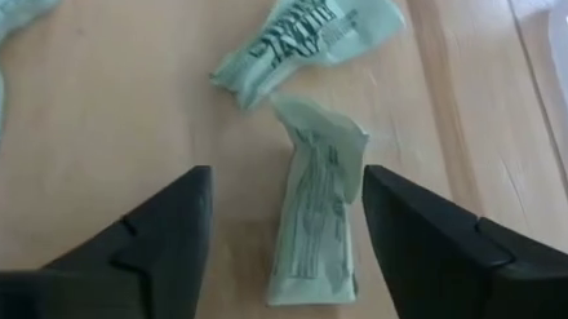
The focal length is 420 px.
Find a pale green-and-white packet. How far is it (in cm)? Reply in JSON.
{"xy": [313, 275], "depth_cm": 10.9}
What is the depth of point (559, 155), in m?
0.144
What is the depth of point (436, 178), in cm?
13.2
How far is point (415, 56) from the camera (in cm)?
14.3
